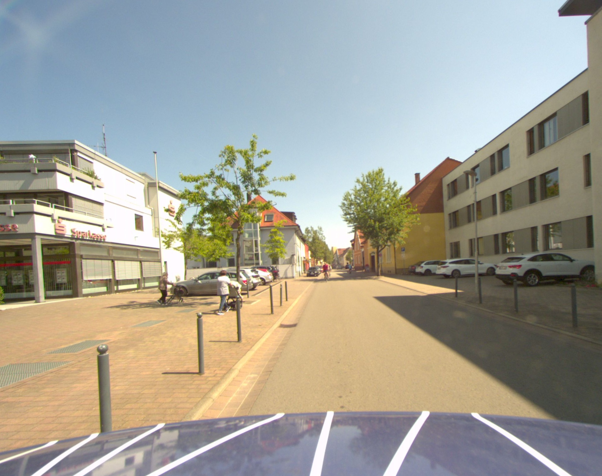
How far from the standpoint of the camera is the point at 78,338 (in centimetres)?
776

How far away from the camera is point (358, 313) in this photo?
9.25 meters

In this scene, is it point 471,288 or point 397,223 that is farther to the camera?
point 397,223

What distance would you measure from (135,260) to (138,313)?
1257 centimetres

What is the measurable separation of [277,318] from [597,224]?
13.8 m

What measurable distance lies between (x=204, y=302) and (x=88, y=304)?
5.65m

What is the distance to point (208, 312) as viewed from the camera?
1138 cm

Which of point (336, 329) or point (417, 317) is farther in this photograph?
point (417, 317)

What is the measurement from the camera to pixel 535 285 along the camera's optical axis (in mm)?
11747

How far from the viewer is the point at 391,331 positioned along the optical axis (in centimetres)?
644

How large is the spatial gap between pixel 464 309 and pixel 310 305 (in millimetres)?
6003

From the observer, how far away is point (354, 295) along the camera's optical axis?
14.4m

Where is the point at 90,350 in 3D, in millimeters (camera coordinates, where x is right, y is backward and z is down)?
(-4483, -6384, 2452)

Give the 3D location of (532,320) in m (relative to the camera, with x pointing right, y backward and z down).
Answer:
(6.01, -6.48, 2.09)

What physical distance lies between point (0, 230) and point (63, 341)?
39.7 ft

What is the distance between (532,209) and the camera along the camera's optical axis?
17772mm

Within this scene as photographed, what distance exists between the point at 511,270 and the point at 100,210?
25.0 metres

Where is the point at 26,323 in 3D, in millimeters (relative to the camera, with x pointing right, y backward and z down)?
(-9367, -10569, 3027)

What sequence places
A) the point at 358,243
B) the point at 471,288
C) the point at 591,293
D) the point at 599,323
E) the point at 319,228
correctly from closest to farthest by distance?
the point at 599,323 < the point at 591,293 < the point at 471,288 < the point at 319,228 < the point at 358,243

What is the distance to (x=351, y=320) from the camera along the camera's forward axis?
26.7ft

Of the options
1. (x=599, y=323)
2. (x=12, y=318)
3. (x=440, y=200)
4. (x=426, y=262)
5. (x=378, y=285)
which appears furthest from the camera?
(x=440, y=200)

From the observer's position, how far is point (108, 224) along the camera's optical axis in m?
20.6

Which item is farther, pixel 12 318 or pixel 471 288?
pixel 471 288
